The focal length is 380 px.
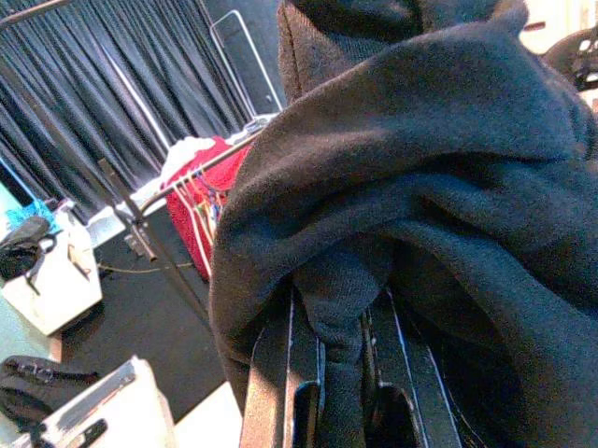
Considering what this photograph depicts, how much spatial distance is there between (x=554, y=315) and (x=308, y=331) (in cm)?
4.2

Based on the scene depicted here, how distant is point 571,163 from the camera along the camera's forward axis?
0.063m

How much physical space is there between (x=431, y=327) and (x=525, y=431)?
23mm

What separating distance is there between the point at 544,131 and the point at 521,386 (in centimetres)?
4.4

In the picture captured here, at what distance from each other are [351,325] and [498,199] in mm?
35

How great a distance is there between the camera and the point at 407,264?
0.251 ft

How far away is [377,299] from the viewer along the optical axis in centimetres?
7.9

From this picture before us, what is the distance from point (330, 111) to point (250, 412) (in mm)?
53

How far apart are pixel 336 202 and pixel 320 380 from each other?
0.031 metres

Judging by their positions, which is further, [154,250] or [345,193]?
[154,250]

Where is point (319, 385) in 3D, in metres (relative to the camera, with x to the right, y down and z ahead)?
(0.003, 0.028, 0.065)

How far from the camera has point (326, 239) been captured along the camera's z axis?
6.8 centimetres

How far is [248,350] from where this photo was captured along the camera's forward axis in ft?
0.289

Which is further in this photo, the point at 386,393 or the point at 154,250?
the point at 154,250

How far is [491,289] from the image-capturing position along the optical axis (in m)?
0.064

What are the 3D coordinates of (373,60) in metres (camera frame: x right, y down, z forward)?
(0.012, -0.027, 0.064)

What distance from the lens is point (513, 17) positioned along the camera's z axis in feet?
0.218

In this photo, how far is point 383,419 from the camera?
0.066m

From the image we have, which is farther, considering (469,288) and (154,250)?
(154,250)

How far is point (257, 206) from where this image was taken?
0.234ft

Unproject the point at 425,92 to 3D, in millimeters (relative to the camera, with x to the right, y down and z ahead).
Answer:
(20, -21, 62)
